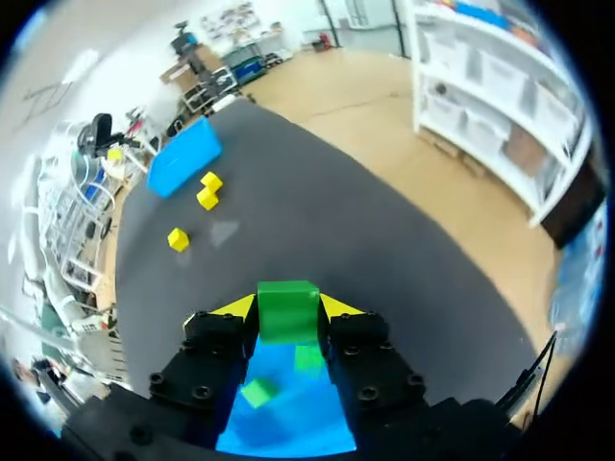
### Compare the green cube seen at column 287, row 308 with the spot at pixel column 427, row 137: which one is closer to the camera?
A. the spot at pixel column 427, row 137
B. the green cube seen at column 287, row 308
B. the green cube seen at column 287, row 308

### Say which is more distant from the camera: the spot at pixel column 209, row 189 or the spot at pixel column 439, row 157.
A. the spot at pixel column 439, row 157
B. the spot at pixel column 209, row 189
A. the spot at pixel column 439, row 157

### How far off is the spot at pixel column 171, row 166 from whoever took this picture?
A. 27.5 cm
B. 43.3 cm
C. 17.5 cm
B. 43.3 cm

### what is distance of the spot at pixel column 261, row 218 to the camera
A. 33.1 cm
B. 61.5 cm
A. 33.1 cm

### Determine whether the spot at pixel column 327, row 245 is positioned at a distance of less than 20 cm from the camera.
A. No
B. Yes
A. No

